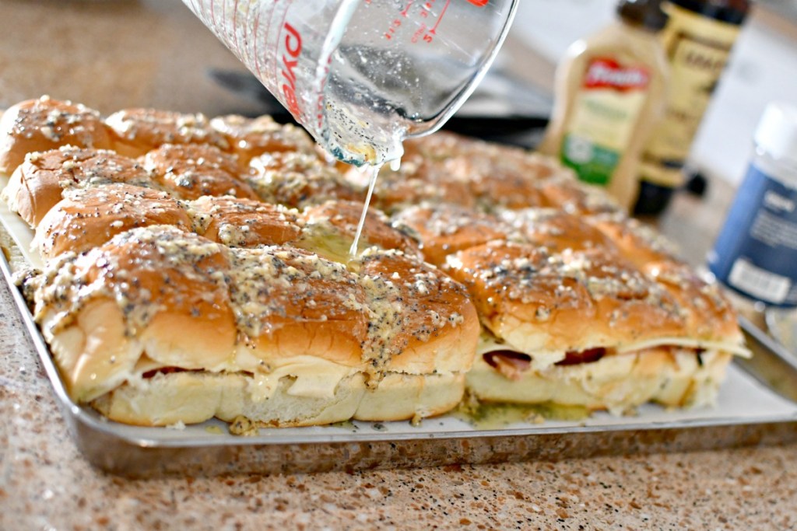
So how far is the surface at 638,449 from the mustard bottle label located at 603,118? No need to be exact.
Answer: 12 inches
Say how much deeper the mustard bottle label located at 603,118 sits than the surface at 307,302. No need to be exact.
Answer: 12 inches
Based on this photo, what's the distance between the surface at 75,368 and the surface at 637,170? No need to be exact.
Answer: 20 inches
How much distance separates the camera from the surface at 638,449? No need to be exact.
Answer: 24 inches
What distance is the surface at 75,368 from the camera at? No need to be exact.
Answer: 20 inches
